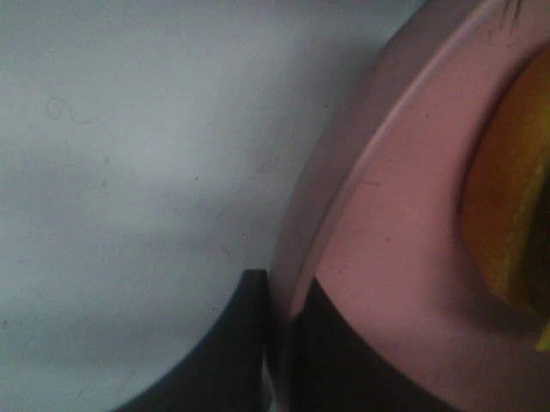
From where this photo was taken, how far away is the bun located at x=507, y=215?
0.118 m

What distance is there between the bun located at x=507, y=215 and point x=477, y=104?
0.032 m

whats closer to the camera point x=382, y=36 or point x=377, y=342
point x=377, y=342

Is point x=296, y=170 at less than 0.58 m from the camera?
yes

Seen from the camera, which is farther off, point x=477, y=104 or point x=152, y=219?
point x=152, y=219

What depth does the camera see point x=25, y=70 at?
0.167 m

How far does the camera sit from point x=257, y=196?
0.233 m

